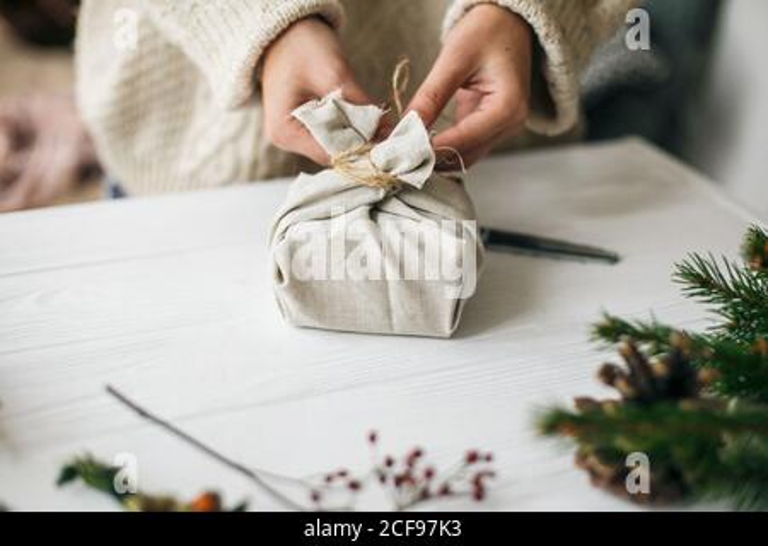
> is the fabric wrapped gift @ [374, 231] thinner than 8 centimeters across
(yes/no)
No
> The dried twig @ [207, 451]: how wide (centimetres)? Leave out the unit.
0.5
> What distance separates the fabric wrapped gift @ [374, 231] from the camera (centimetres)? Leave out the unit.
85.1
